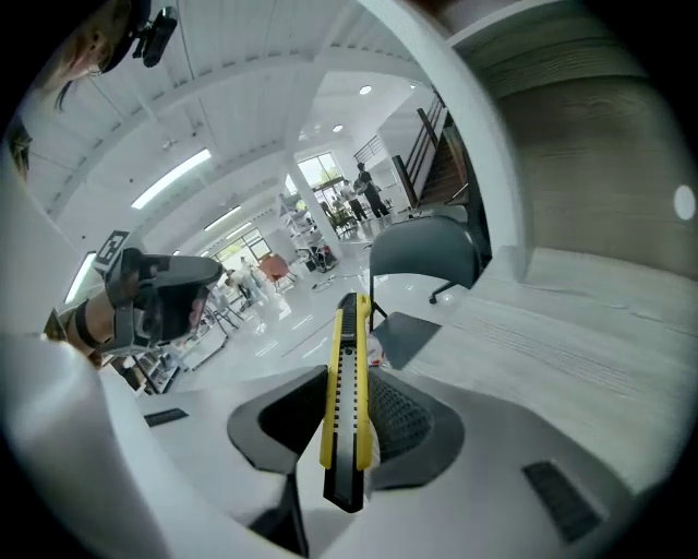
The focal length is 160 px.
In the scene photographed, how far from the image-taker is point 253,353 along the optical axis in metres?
2.04

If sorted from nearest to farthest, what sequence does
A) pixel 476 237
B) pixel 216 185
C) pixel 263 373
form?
1. pixel 476 237
2. pixel 263 373
3. pixel 216 185

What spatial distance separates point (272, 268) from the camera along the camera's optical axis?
3.74 meters

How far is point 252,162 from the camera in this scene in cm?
244.4

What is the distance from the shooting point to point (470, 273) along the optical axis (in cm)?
36.1

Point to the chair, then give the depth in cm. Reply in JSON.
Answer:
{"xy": [420, 258], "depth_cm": 49.2}

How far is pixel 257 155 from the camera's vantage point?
244.9cm

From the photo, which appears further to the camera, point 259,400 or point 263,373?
point 263,373

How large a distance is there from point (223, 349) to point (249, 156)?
3721mm

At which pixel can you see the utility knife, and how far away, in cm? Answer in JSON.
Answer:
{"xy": [350, 392], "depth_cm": 9.4}

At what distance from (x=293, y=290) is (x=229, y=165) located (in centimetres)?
279.2

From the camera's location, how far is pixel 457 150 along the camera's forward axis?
2.17 m

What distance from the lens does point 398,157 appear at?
3.21 meters

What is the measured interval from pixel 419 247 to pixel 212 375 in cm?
326.3

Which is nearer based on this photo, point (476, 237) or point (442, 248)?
point (442, 248)

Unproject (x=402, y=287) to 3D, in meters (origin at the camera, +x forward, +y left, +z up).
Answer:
(1.686, -0.564, -0.041)

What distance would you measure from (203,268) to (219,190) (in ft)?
13.28

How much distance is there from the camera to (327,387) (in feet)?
0.32

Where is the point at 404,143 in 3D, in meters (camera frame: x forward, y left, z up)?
(3.312, -1.381, 3.555)
